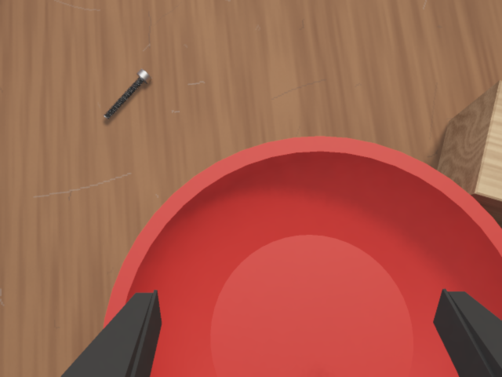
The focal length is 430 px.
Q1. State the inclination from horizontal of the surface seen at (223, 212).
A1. About 52°.

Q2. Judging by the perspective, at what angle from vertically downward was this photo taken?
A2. About 11°.

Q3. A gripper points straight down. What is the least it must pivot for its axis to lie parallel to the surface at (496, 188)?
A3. About 90°.

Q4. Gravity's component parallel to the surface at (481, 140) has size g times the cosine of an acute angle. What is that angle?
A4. About 0°.

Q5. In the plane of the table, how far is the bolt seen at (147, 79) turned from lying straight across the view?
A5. About 50°.

